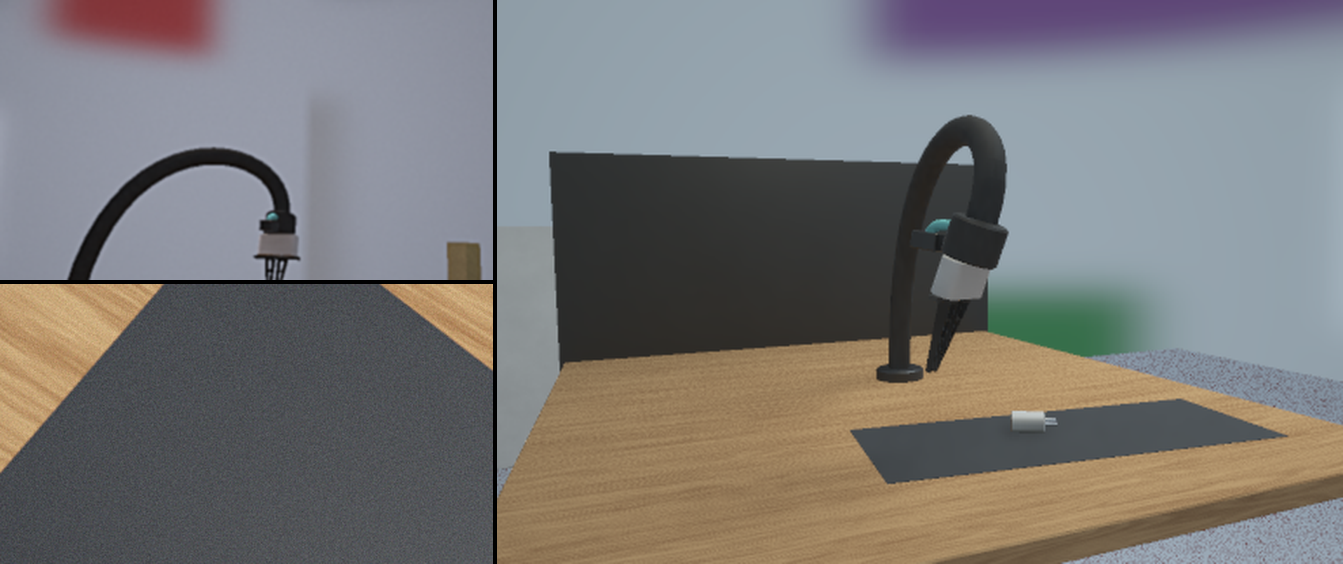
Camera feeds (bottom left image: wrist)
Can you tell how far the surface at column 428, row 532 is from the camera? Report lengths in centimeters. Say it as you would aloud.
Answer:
twenty-five centimetres
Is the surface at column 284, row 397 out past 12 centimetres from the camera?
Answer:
yes
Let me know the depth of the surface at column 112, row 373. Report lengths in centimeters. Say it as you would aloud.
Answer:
twenty-six centimetres
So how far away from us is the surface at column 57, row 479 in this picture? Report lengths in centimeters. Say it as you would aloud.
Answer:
twenty-six centimetres
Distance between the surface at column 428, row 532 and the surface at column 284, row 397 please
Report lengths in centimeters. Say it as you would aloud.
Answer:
five centimetres
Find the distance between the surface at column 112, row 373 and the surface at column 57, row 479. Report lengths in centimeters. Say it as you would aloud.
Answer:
three centimetres
